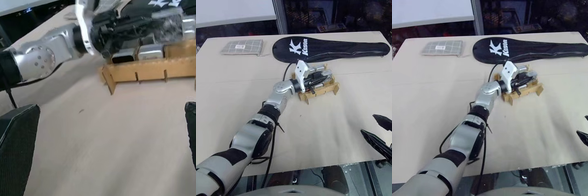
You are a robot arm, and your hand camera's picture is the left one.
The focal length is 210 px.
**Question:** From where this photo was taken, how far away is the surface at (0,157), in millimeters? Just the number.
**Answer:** 62

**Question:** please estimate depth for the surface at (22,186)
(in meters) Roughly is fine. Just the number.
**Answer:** 0.08

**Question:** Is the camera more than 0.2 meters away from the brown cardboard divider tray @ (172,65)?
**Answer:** Yep

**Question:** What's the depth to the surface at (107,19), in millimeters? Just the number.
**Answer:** 306

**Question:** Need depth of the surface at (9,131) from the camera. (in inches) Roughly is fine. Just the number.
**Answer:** 3

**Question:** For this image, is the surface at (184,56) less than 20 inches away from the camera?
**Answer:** Yep

